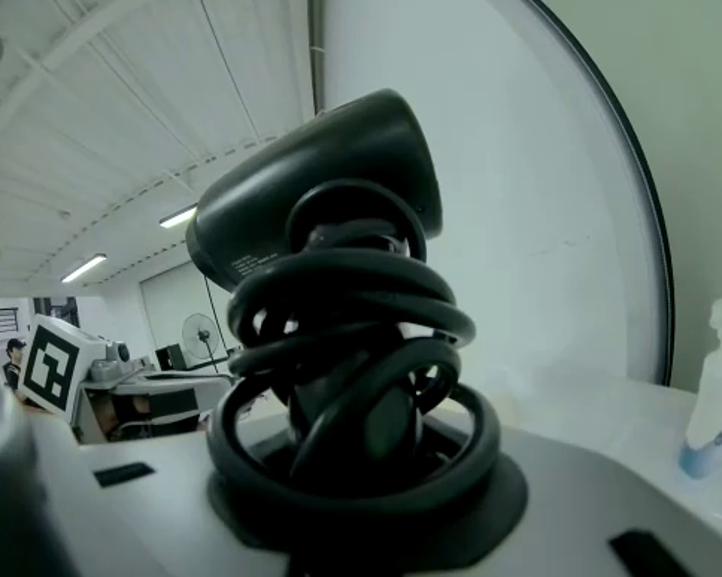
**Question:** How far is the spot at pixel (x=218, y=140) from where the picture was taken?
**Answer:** 1.943 meters

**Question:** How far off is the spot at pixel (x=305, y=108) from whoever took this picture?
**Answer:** 1.715 meters

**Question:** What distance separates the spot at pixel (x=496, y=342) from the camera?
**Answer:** 0.490 meters

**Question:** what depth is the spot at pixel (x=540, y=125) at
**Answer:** 0.227 meters

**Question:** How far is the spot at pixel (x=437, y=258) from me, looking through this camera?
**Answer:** 0.691 meters

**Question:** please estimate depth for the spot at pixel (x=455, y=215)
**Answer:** 0.523 meters

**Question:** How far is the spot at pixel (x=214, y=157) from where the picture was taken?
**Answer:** 2.154 meters

